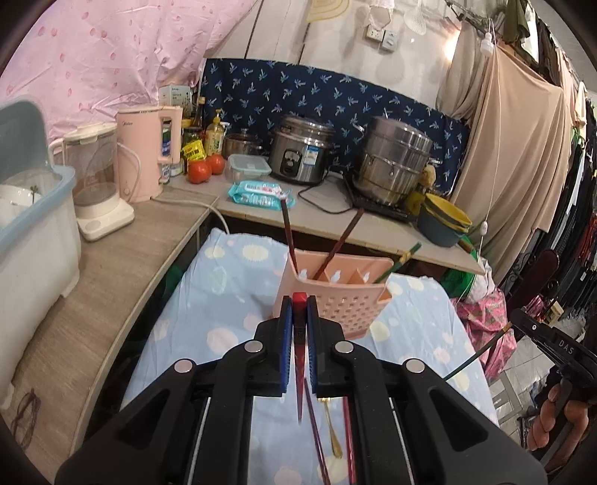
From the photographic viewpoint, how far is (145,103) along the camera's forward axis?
1.932ft

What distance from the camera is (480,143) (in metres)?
0.835

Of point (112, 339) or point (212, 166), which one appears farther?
point (212, 166)

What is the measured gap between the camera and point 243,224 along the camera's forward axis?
25.32 inches

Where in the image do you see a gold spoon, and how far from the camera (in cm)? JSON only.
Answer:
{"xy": [331, 428], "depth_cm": 23.9}

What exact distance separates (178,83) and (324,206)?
88.0 centimetres

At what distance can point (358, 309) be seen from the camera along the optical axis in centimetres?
33.0

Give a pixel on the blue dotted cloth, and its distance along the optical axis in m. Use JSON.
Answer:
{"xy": [209, 294], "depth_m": 0.381}

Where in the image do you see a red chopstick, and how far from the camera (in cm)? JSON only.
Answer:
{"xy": [299, 335], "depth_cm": 11.7}

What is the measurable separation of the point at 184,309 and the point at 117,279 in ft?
0.434

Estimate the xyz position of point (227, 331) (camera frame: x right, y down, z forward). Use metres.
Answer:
(-0.114, 0.141, 0.331)

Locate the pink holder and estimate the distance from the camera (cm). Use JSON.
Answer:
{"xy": [337, 294], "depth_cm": 29.2}

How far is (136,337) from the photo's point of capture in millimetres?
273

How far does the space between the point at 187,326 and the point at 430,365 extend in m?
0.457

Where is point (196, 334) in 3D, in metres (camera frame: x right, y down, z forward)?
(-0.160, 0.142, 0.309)

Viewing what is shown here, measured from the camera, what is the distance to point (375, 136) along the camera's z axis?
739mm

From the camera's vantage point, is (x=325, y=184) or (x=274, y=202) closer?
(x=274, y=202)

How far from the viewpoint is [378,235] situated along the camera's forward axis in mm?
713

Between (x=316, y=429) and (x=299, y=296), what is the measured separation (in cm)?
25.4

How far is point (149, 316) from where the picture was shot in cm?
31.3

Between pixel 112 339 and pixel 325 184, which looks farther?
pixel 325 184
